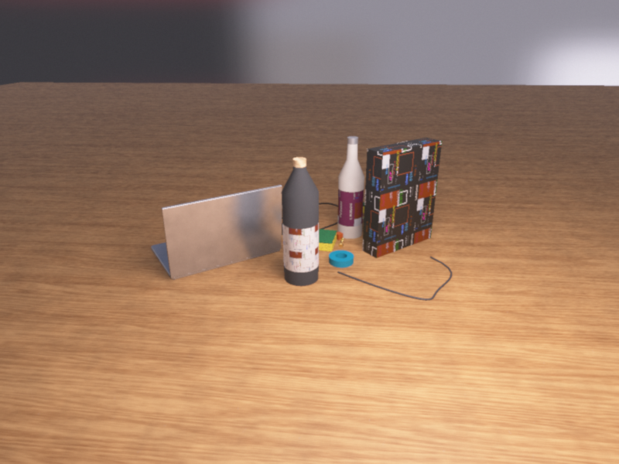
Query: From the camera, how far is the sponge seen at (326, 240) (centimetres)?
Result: 127.0 centimetres from the camera.
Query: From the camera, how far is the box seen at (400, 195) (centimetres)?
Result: 120.2 centimetres from the camera.
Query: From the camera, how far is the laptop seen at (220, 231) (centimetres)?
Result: 113.9 centimetres from the camera.
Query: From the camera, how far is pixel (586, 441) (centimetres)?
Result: 67.8 centimetres from the camera.
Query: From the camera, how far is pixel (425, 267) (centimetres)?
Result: 118.4 centimetres from the camera.
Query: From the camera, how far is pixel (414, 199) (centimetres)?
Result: 124.3 centimetres from the camera.
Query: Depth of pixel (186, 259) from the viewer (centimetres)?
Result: Pixel (186, 259) sits about 112.2 centimetres away.
